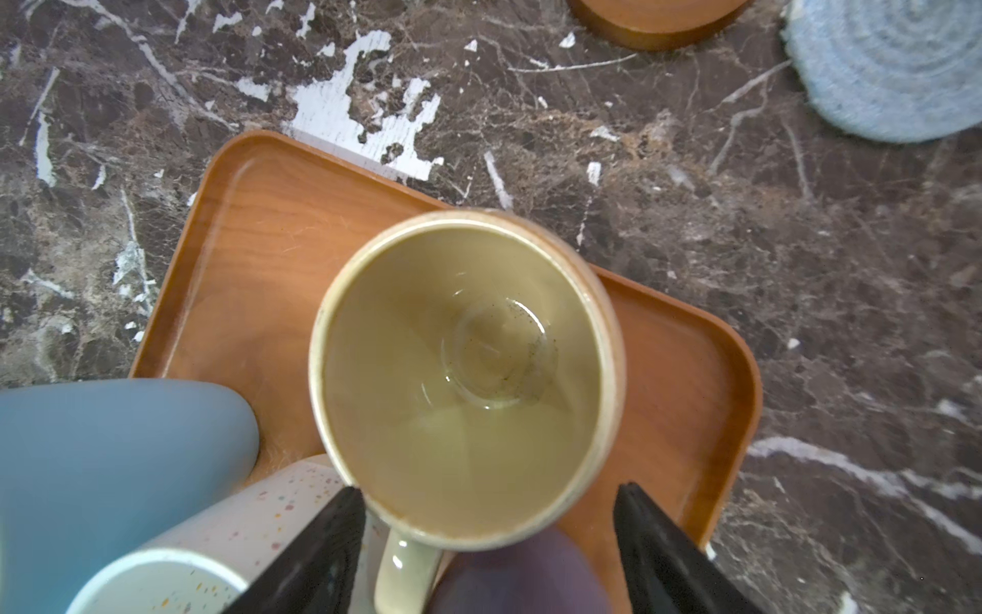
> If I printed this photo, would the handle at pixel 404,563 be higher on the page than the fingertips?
No.
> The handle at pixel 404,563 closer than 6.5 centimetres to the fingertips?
Yes.
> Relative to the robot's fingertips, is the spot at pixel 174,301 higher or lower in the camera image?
Higher.
